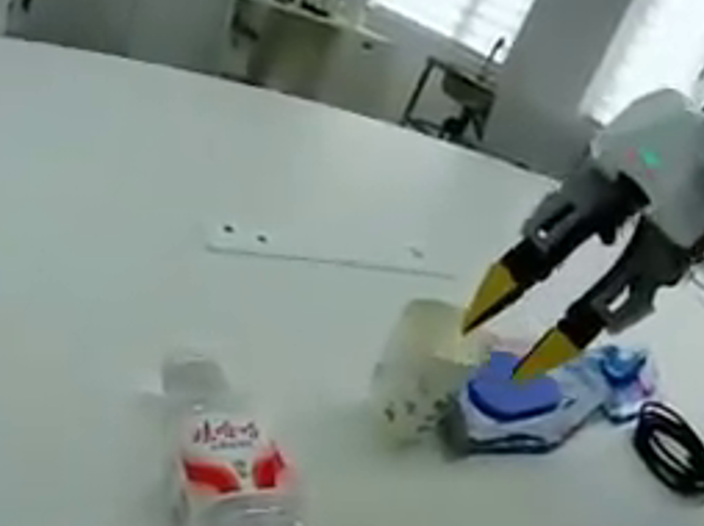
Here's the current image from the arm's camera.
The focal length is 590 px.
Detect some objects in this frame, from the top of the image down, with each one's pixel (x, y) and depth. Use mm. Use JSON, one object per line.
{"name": "office chair", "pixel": [475, 98], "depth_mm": 3066}
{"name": "white plastic strip", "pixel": [239, 239], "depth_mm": 532}

